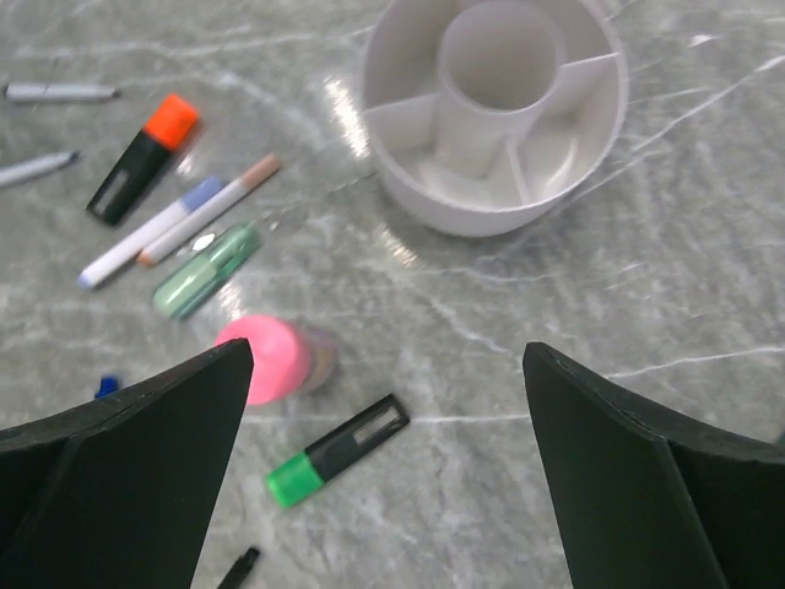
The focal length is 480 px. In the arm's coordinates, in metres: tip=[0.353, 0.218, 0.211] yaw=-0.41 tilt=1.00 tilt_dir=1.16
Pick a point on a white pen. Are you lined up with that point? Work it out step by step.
White pen: pixel (268, 165)
Going straight down, the gripper lands at: (395, 352)
Error right in the picture ≈ -0.094 m
Error up in the picture ≈ 0.135 m
Picture right, in the arm's axes = (cos(yaw), sin(yaw)) = (cos(-0.41), sin(-0.41)) = (0.917, -0.399)
Picture up, in the arm's axes = (-sin(yaw), cos(yaw)) = (0.399, 0.917)
Move = error right * picture right + error up * picture up = -0.094 * (0.917, -0.399) + 0.135 * (0.399, 0.917) = (-0.032, 0.161) m
New position = tip + move = (0.353, 0.218) + (-0.032, 0.161) = (0.321, 0.379) m
Length of the move = sqrt((-0.032)^2 + 0.161^2) = 0.164 m
Lined up (within 0.02 m)? 0.164 >= 0.02, so no
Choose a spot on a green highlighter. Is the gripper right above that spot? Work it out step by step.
Green highlighter: pixel (205, 273)
Going straight down, the gripper lands at: (395, 352)
Error right in the picture ≈ -0.134 m
Error up in the picture ≈ 0.054 m
Picture right, in the arm's axes = (cos(yaw), sin(yaw)) = (cos(-0.41), sin(-0.41)) = (0.917, -0.399)
Picture up, in the arm's axes = (-sin(yaw), cos(yaw)) = (0.399, 0.917)
Move = error right * picture right + error up * picture up = -0.134 * (0.917, -0.399) + 0.054 * (0.399, 0.917) = (-0.101, 0.103) m
New position = tip + move = (0.353, 0.218) + (-0.101, 0.103) = (0.252, 0.321) m
Length of the move = sqrt((-0.101)^2 + 0.103^2) = 0.144 m
Lined up (within 0.02 m)? 0.144 >= 0.02, so no
